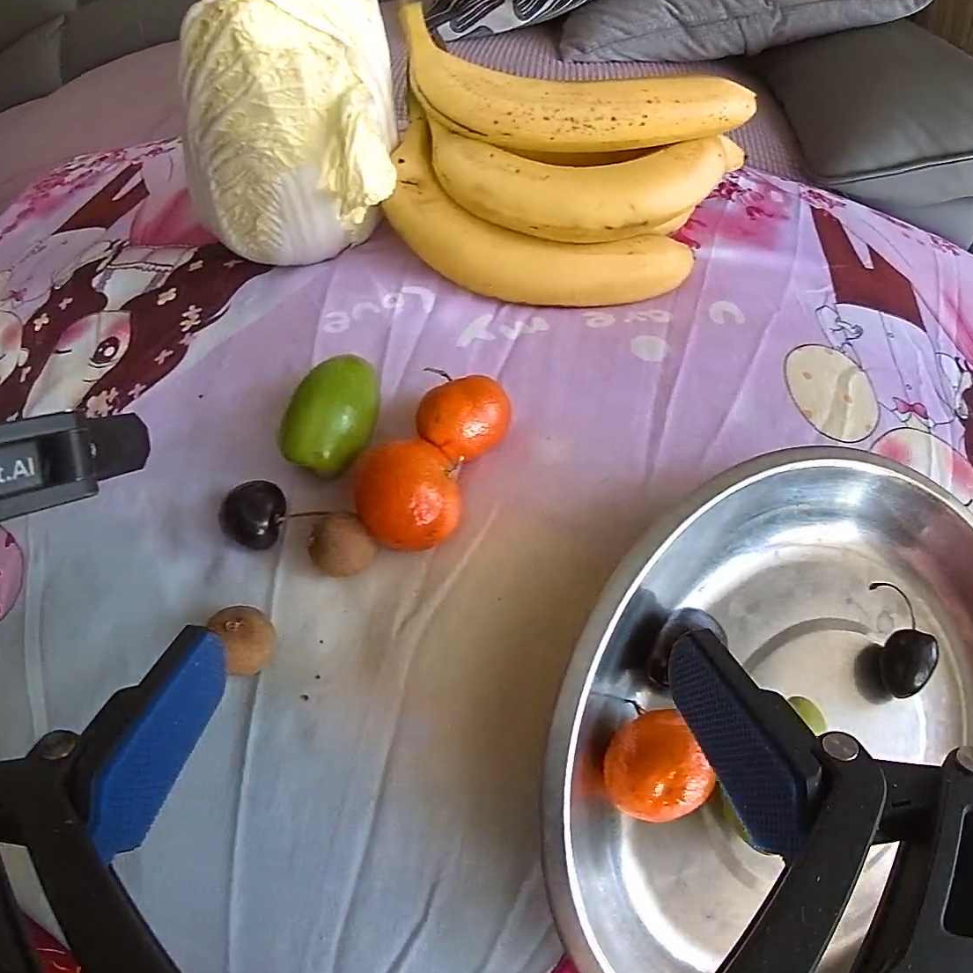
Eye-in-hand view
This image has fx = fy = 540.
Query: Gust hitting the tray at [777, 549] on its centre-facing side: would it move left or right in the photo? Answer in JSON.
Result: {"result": "right"}
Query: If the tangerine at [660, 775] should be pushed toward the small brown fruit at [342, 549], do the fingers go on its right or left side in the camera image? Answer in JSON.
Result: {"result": "right"}
